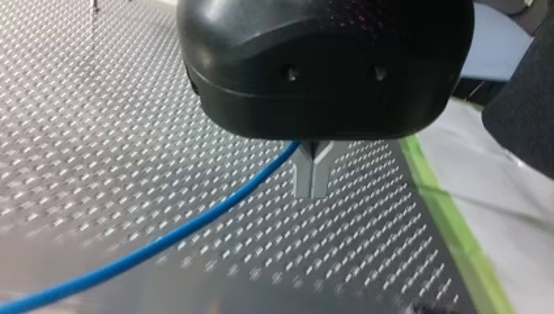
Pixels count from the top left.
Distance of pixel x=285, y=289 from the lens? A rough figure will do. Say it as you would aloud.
three hundred forty-five millimetres
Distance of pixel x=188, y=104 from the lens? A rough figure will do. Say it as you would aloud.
five hundred forty-three millimetres
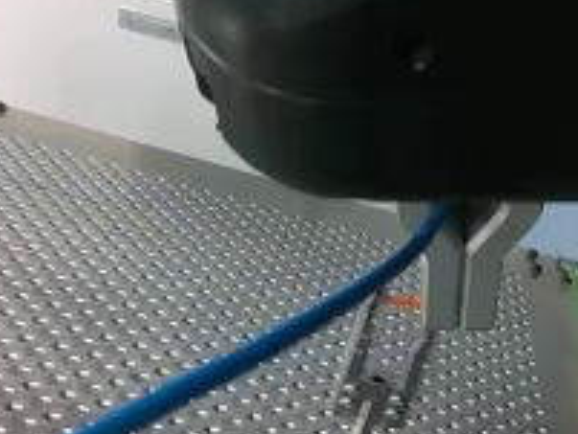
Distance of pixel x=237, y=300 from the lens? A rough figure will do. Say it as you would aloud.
six hundred sixteen millimetres
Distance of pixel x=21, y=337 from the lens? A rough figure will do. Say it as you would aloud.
five hundred thirty millimetres
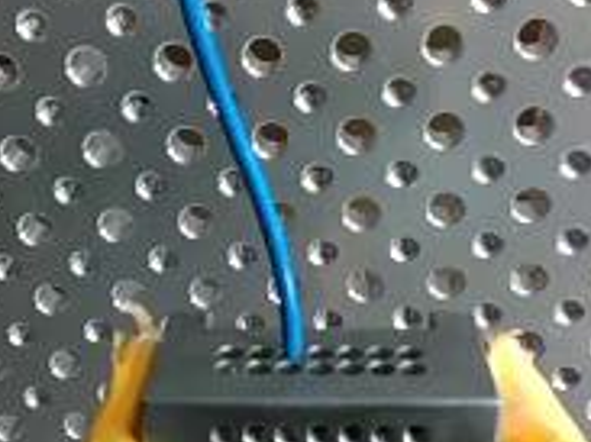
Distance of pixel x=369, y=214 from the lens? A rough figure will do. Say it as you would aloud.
two hundred thirty-eight millimetres
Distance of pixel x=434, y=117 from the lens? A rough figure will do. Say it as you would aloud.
two hundred twenty-eight millimetres
